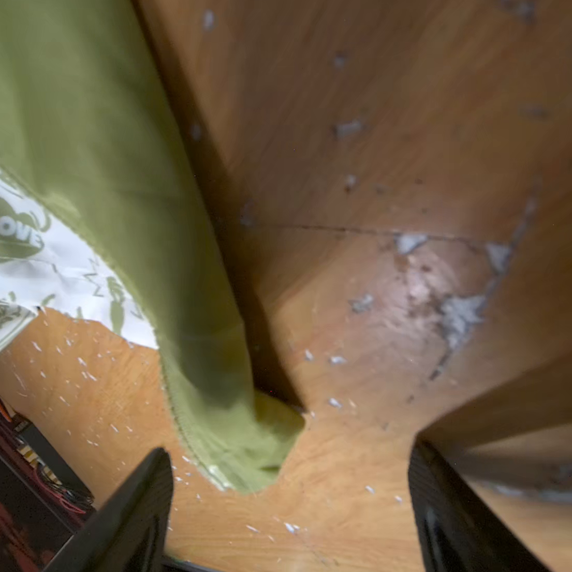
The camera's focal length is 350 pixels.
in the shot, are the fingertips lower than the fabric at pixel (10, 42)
yes

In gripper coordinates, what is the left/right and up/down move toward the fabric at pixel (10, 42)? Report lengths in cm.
left 6.2cm, up 9.5cm

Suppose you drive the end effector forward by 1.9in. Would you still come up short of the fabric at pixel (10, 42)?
no

